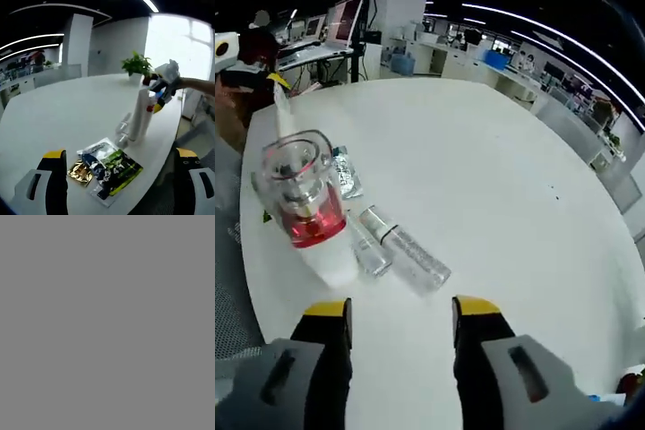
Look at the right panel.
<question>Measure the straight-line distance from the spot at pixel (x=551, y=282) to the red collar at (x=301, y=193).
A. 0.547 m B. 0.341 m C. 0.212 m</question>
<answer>B. 0.341 m</answer>
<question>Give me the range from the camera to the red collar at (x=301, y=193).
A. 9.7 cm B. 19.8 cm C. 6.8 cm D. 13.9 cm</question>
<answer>C. 6.8 cm</answer>
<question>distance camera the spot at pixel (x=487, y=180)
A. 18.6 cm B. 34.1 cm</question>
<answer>B. 34.1 cm</answer>
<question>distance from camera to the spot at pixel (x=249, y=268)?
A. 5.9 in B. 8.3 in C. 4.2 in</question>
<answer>A. 5.9 in</answer>
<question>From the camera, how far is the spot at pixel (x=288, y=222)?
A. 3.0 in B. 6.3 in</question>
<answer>A. 3.0 in</answer>
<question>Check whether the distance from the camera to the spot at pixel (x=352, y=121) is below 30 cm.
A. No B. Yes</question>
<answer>A. No</answer>
